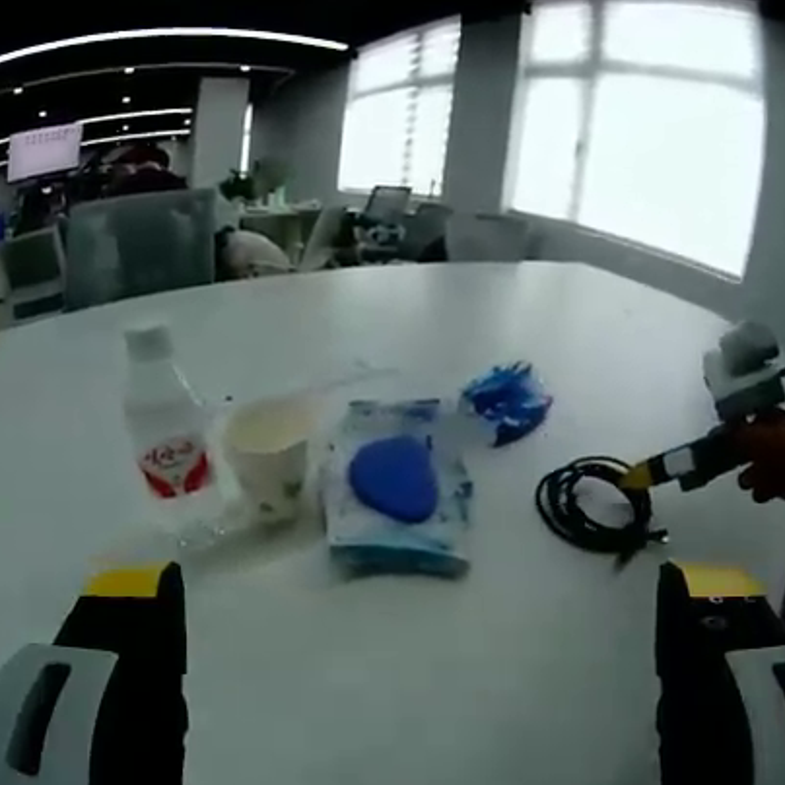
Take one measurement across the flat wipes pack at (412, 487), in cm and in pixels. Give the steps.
Actual span ≈ 13.9 cm
Endpoints: (319, 487), (473, 487)
Apparent span = 473 − 319 = 154 px
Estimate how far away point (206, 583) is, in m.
0.242
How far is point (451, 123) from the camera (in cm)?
307.1
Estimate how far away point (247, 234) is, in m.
2.554
